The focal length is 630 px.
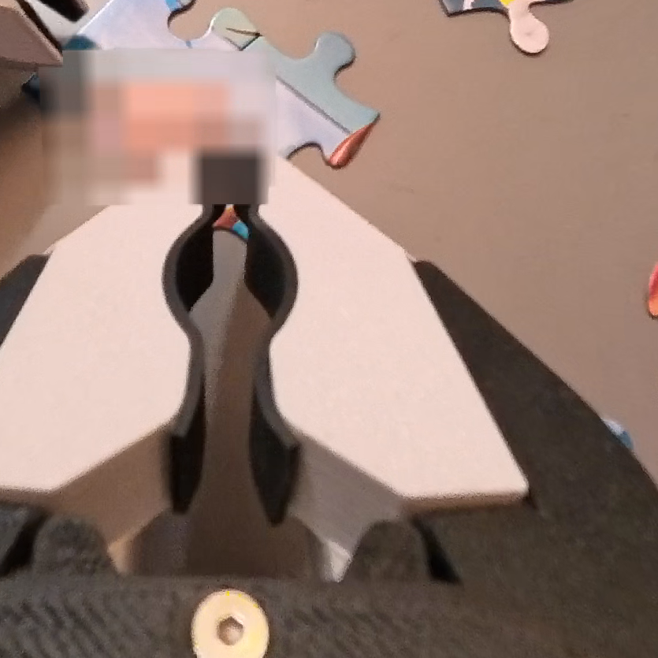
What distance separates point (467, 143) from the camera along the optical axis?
0.188m

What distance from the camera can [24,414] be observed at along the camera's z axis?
0.071 meters

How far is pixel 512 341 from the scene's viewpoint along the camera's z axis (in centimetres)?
8.8

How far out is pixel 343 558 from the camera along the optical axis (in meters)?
0.086

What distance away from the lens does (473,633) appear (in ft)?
0.192

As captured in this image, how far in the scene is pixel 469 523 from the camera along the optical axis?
0.069 metres

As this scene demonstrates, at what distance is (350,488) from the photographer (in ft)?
0.241

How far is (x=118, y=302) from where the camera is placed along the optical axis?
84 mm
